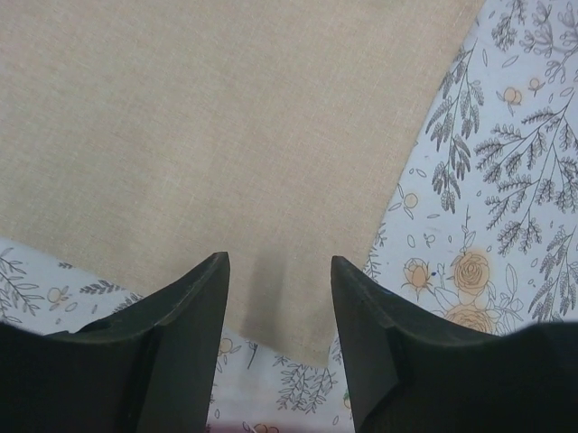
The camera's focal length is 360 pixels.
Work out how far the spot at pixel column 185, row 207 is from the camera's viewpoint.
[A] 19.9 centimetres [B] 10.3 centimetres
A
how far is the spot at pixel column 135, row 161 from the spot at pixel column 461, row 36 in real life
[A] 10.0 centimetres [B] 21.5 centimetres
B
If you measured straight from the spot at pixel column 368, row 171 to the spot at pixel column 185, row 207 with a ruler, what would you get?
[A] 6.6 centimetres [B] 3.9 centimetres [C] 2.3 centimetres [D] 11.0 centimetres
D
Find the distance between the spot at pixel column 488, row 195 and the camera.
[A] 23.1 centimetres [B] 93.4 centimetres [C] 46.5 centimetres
A
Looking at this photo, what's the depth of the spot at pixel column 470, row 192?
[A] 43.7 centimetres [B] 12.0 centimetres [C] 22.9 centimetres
C
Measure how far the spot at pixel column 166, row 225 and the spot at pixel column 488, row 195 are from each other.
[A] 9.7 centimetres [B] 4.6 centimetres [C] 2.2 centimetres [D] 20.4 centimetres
D
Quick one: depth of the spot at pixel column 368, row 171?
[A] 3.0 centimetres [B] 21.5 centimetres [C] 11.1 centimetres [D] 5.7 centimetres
B
